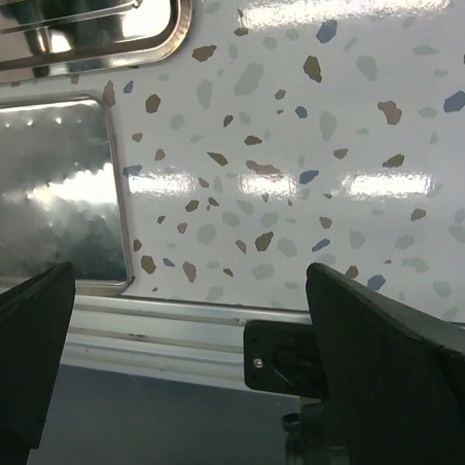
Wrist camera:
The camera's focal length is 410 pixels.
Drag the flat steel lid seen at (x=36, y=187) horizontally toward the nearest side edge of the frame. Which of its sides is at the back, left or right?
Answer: right
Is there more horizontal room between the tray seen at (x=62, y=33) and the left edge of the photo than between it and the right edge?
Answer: no
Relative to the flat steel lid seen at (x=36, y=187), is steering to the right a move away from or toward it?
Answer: away from
